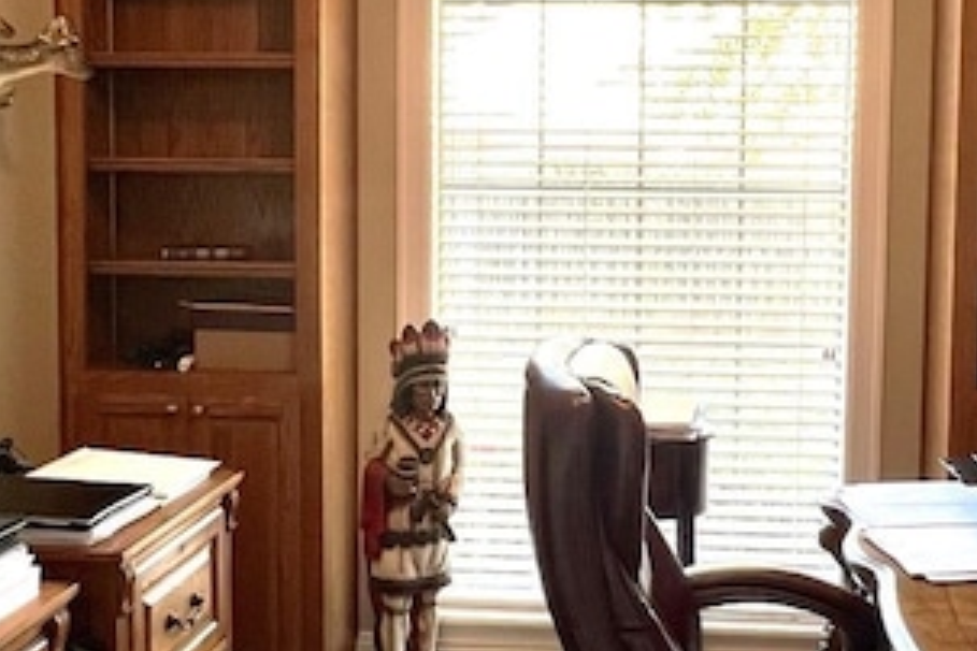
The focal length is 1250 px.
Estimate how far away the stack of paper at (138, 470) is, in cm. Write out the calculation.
Opposite edges: (36, 468), (205, 485)
Actual size ≈ 35.9 cm
Size in the image = √((205 - 36)² + (485 - 468)²) = 170 px
Depth = focal length × actual size / size in the image = 1250 × 35.9 / 170 = 264.0 cm
